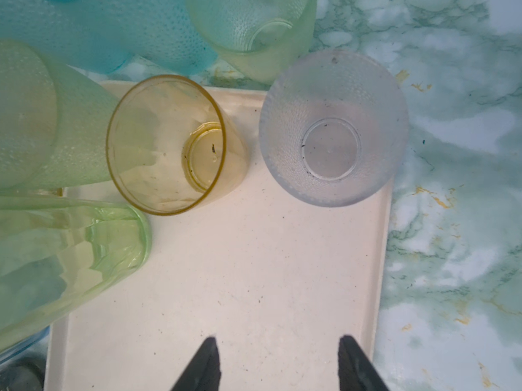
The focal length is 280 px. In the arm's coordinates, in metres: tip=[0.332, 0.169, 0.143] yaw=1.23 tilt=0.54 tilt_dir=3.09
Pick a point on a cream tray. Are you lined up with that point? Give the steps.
Cream tray: at (244, 295)
Where the gripper would land: (299, 266)
Error right in the image ≈ -0.045 m
Error up in the image ≈ -0.023 m
Image right, in the arm's axes = (cos(yaw), sin(yaw)) = (cos(1.23), sin(1.23)) = (0.334, 0.942)
Image up, in the arm's axes = (-sin(yaw), cos(yaw)) = (-0.942, 0.334)
Move = error right × image right + error up × image up = -0.045 × (0.334, 0.942) + (-0.023) × (-0.942, 0.334) = (0.007, -0.050) m
Goal = tip + move = (0.332, 0.169) + (0.007, -0.050) = (0.339, 0.119) m
Length of the move = √(0.007² + (-0.050)²) = 0.050 m
Lined up (within 0.02 m)? 0.050 ≥ 0.02, so no
